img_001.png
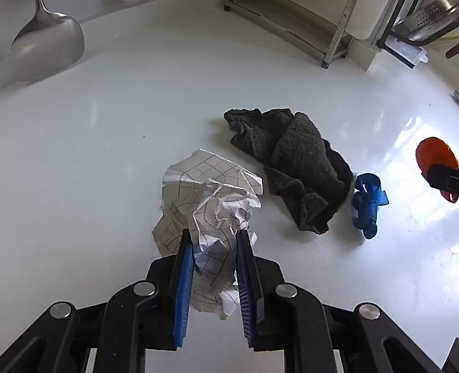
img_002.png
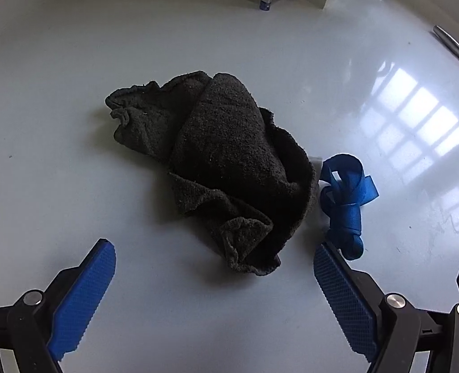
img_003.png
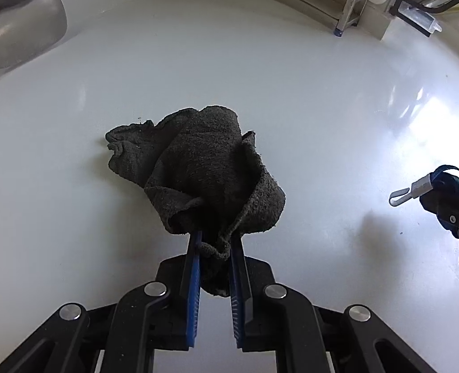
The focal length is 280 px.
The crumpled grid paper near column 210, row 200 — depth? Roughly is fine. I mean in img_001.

0.11 metres

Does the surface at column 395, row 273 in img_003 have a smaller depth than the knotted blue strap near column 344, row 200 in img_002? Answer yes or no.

no

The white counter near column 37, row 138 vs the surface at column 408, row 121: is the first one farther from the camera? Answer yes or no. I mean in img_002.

no

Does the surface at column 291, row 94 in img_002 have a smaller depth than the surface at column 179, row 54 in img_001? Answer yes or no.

yes

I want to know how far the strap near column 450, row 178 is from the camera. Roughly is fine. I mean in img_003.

0.14 metres

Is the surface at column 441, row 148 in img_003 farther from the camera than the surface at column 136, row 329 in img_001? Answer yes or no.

yes

